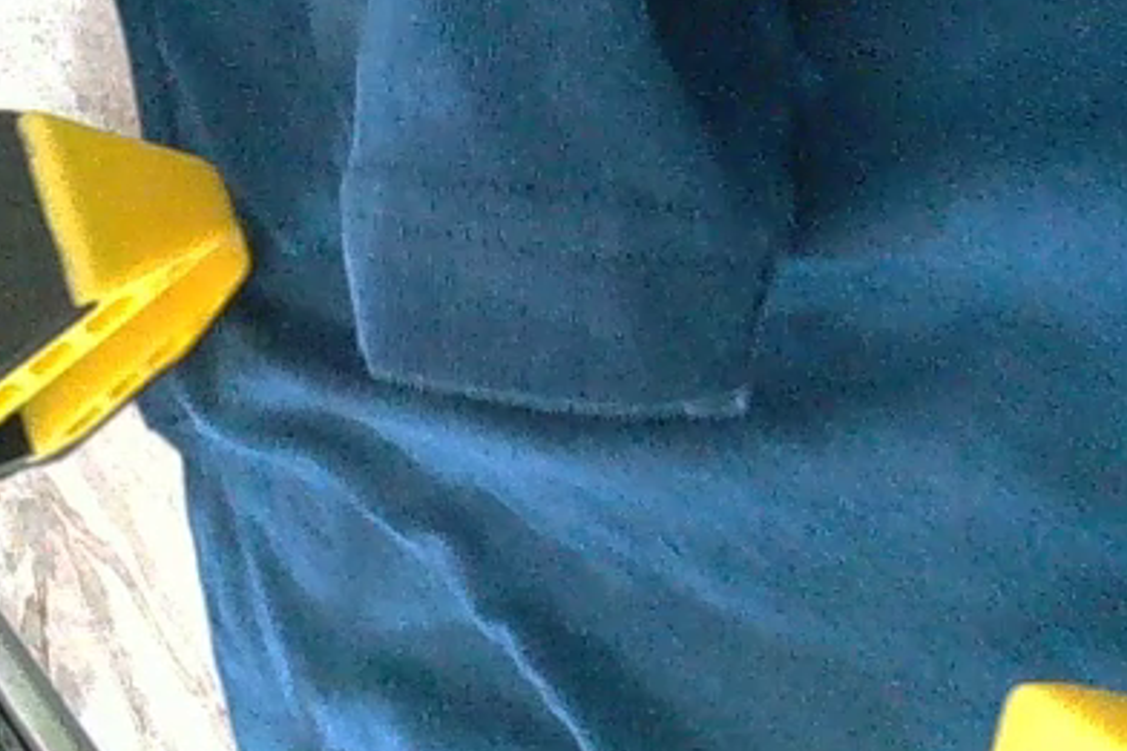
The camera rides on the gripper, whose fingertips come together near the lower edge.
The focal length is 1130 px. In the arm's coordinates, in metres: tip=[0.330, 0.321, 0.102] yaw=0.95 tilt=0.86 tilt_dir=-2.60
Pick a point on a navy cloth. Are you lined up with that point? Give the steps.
Navy cloth: pixel (783, 90)
Where the gripper would land if lowered vertically: (927, 526)
Gap right in the image ≈ -0.018 m
Gap up in the image ≈ 0.058 m
Image right, in the arm's axes = (cos(yaw), sin(yaw)) = (cos(0.95), sin(0.95)) = (0.582, 0.813)
Image up, in the arm's axes = (-sin(yaw), cos(yaw)) = (-0.813, 0.582)
Move = gap right * image right + gap up * image up = -0.018 * (0.582, 0.813) + 0.058 * (-0.813, 0.582) = (-0.058, 0.019) m
New position = tip + move = (0.330, 0.321) + (-0.058, 0.019) = (0.272, 0.340) m
Distance to move = sqrt((-0.058)^2 + 0.019^2) = 0.061 m
Lined up (within 0.02 m)? 0.061 >= 0.02, so no
